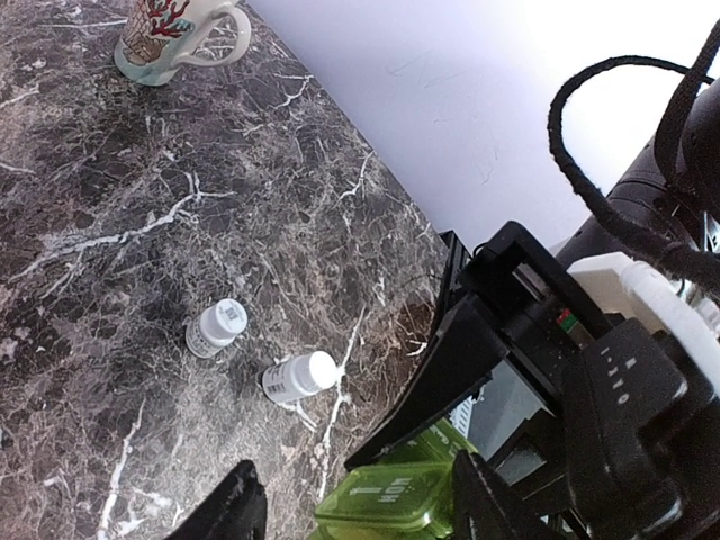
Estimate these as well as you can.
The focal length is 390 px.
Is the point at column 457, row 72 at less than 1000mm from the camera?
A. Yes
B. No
A. Yes
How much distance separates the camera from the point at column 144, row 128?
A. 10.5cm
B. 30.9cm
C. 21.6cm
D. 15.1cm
B. 30.9cm
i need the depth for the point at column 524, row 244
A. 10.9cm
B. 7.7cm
A. 10.9cm
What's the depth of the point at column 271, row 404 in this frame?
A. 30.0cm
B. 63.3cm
A. 30.0cm
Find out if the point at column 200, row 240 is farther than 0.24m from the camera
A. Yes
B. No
A. Yes
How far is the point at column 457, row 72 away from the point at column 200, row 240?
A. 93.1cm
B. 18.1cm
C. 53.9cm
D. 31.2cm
C. 53.9cm
